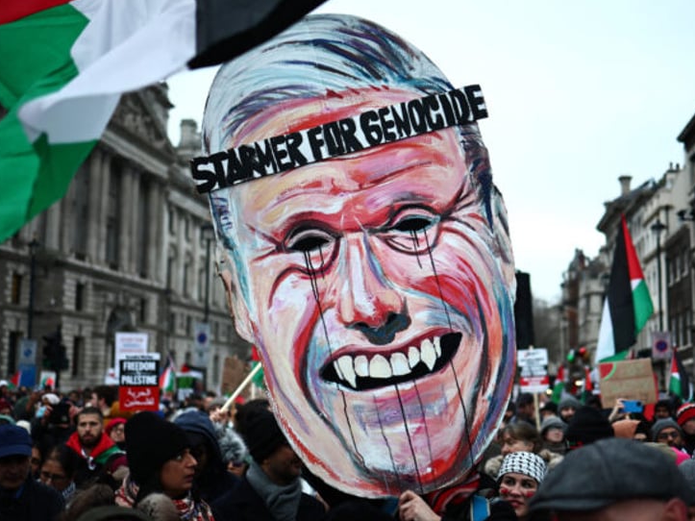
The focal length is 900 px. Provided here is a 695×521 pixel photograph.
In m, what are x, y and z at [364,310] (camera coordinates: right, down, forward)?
(0.07, 0.21, 3.83)

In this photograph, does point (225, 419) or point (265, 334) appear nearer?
point (265, 334)

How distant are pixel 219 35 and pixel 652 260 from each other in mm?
65883

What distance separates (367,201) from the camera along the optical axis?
3906 mm

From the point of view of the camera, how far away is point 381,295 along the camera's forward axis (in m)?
3.84

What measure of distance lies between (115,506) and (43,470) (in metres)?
3.38

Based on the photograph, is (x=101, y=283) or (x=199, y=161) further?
(x=101, y=283)

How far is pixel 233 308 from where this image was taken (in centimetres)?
399

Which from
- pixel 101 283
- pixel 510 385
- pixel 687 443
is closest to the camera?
pixel 510 385

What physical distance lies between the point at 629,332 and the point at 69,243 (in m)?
49.6

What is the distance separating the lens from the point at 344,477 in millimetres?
3717

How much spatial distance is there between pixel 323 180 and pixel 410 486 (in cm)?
135

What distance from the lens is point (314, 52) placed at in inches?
155

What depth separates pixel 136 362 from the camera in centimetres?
1148

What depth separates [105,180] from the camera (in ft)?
199

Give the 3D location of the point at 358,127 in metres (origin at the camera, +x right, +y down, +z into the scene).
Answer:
(0.05, -0.58, 3.91)

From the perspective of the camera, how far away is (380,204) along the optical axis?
3.91 m

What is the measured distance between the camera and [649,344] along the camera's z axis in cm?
6387

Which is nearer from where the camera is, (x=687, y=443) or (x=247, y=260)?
(x=247, y=260)

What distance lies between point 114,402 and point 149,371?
1.18m

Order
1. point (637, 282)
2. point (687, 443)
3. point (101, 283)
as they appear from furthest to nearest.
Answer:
point (101, 283) > point (637, 282) > point (687, 443)

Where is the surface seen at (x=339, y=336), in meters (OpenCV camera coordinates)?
(-0.03, 0.33, 3.85)

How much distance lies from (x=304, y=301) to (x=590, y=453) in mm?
2024
